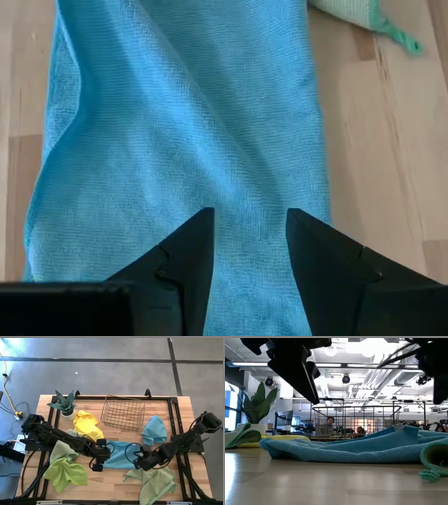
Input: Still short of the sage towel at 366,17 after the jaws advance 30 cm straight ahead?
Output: no
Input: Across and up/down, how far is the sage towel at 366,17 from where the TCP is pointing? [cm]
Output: right: 8.5 cm and up: 8.4 cm
